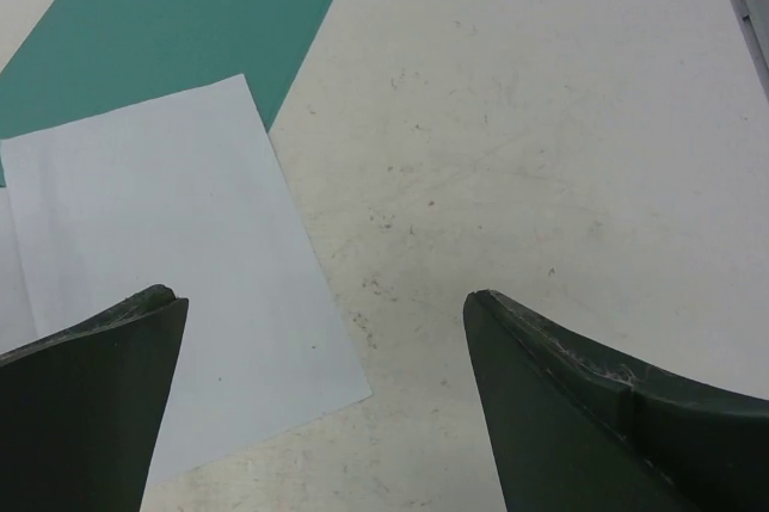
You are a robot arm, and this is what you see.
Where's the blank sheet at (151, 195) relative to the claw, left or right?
left
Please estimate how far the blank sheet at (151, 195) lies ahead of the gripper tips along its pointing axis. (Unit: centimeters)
21.5 cm
